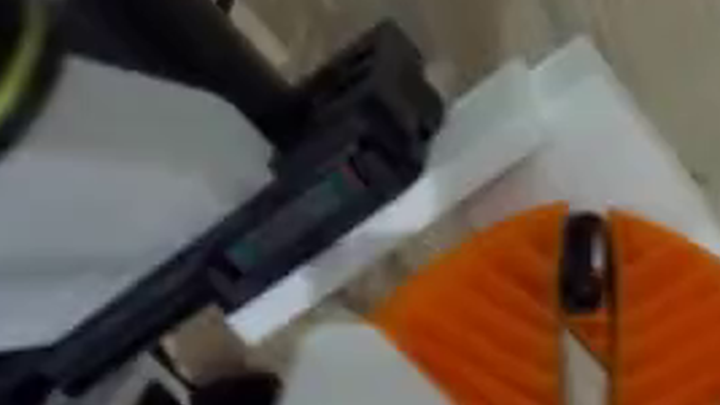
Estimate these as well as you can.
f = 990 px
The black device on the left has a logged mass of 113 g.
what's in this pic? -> A blurry close-up of a black device with a long arm next to white box-like pieces, with ribbed orange gripper-like fingers at the lower right.
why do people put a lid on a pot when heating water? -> The lid traps heat and steam, so the water boils sooner.
What depth does the camera see the spot at column 125, row 214 at? No need to be exact. -> About 7 inches.
Depth to the white block at column 535, row 117, please. No need to be exact. -> About 7 inches.
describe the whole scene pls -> A black piece of equipment with a long arm runs diagonally across the left side, over and beside white surfaces. Two ribbed orange pieces with a gap between them fill the lower right, with a dark shiny object at the gap. The background is a brownish-grey surface, and the whole image is blurry.
Please tell me the depth of the spot at column 697, row 365 as seen from the camera. No need to be exact. -> About 6 inches.
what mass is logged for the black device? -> The black device's logged mass is 113 g.
Of the spot at column 120, row 336 and the spot at column 713, row 12, which sits deeper in the scene? -> The spot at column 713, row 12.
